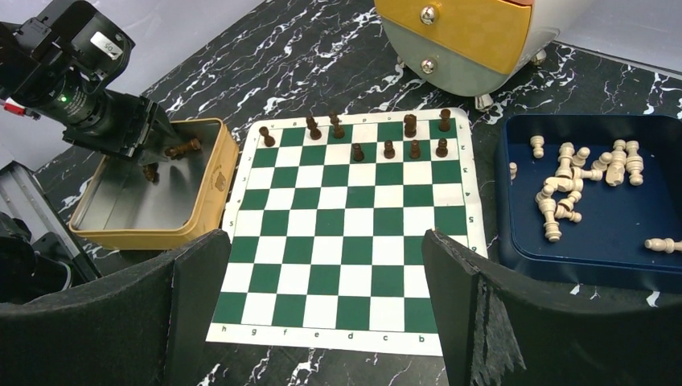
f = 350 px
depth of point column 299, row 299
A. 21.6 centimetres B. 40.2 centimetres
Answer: B
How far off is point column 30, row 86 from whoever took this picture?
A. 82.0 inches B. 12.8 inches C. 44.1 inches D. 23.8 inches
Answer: B
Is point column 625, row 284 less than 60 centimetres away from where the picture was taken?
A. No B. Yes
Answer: B
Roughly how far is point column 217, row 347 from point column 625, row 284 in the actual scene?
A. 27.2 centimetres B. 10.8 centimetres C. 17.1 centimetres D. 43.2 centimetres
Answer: D
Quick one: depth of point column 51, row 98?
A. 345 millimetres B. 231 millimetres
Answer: A
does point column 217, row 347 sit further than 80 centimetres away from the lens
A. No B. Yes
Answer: A
